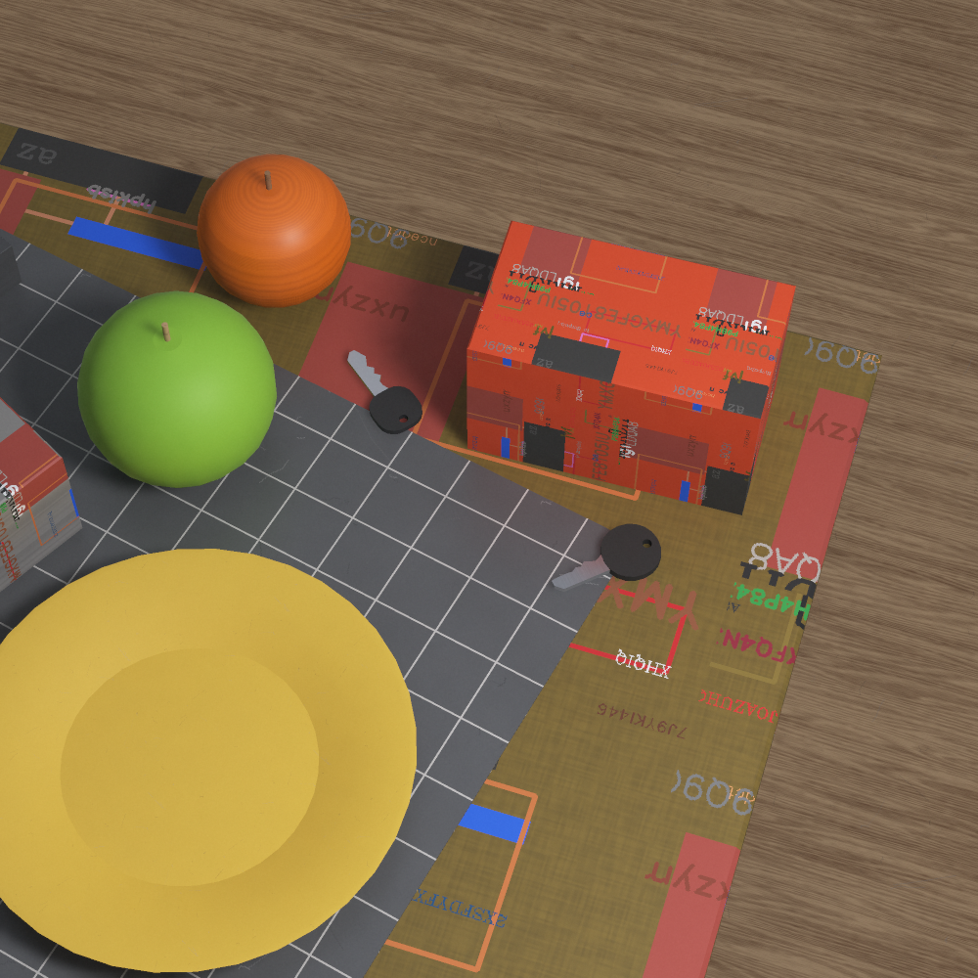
Along the viewing direction, how far away is the point at (13, 456)?
A: 953 mm
B: 1655 mm
C: 4995 mm
D: 2875 mm
A
Along the viewing direction, how far away is the box seen at (625, 366)?
A: 1452 mm
B: 953 mm
B
Along the viewing direction, how far away is the point at (576, 784)?
A: 1478 mm
B: 947 mm
C: 2306 mm
D: 3600 mm
B
Along the viewing direction, how far away is the plate seen at (196, 760)?
A: 946 mm
B: 214 mm
C: 450 mm
A
Along the viewing direction, how far away is the key seen at (618, 557)?
A: 993 mm
B: 672 mm
A
Along the viewing direction, how far away is the point at (184, 95)?
A: 3881 mm
B: 2245 mm
B
How far does the point at (31, 856) lie from the point of view of this shot?
A: 496 mm
B: 917 mm
B
the point at (201, 956) further from lens than the point at (658, 233)
A: Yes
B: No
B
